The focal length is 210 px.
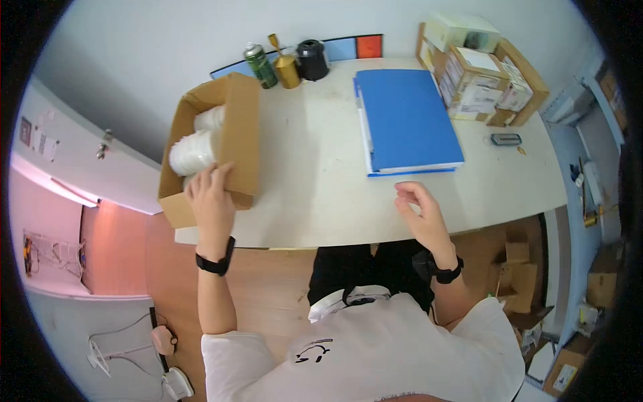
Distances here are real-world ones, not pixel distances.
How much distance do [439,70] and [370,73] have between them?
0.686 ft

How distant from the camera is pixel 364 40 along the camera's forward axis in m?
0.549

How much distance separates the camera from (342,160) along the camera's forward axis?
1.621 feet

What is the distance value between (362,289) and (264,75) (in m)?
0.706

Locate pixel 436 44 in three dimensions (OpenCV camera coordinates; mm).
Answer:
(310, -400, 382)

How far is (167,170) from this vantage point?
45.1 cm

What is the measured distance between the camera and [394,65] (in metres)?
0.570

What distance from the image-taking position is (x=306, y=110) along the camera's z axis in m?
0.566

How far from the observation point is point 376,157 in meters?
0.449

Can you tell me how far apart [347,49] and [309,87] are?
0.192 m

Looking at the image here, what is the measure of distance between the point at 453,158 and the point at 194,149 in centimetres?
59.2

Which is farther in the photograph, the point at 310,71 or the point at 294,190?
the point at 310,71

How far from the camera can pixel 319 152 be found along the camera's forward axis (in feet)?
1.701

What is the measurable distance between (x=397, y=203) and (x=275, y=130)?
40.6 centimetres

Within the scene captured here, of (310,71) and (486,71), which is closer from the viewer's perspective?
(486,71)

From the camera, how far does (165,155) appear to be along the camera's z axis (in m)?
0.438

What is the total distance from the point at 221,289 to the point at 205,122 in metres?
0.459

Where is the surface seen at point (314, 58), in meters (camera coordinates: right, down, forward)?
(-0.023, -0.412, 0.539)

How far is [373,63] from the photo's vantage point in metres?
0.579

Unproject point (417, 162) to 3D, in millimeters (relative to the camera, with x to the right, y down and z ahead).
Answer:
(219, -68, 432)
